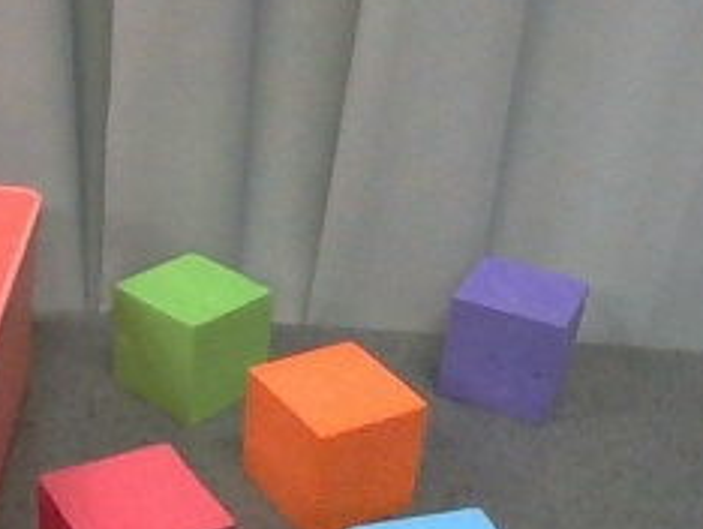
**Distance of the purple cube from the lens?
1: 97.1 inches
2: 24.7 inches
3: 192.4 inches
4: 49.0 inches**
2

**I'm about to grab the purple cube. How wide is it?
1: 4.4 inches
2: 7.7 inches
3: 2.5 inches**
3

